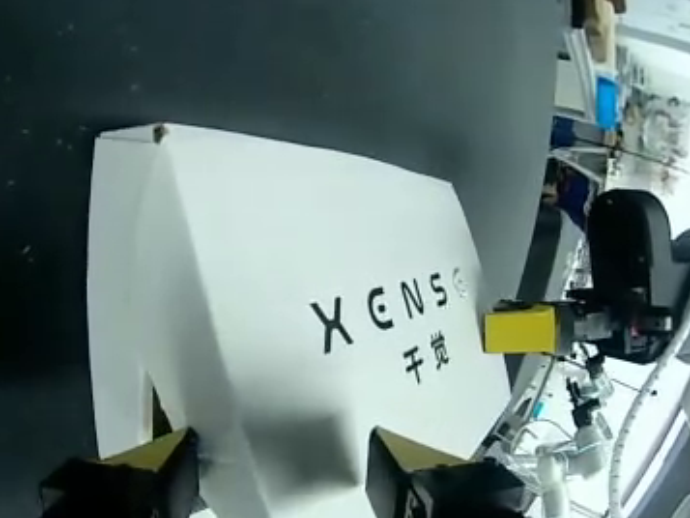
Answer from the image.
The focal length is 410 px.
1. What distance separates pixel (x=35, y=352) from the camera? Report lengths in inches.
Depth: 4.5 inches.
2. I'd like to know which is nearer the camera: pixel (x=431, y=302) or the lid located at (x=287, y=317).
Going with the lid located at (x=287, y=317).
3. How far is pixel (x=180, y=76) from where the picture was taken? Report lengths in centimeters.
Approximately 13.6 centimeters.
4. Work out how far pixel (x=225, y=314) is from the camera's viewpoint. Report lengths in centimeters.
Its depth is about 9.3 centimeters.
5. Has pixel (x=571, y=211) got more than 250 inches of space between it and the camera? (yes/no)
no
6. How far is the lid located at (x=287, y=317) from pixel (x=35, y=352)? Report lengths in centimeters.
About 9.7 centimeters.
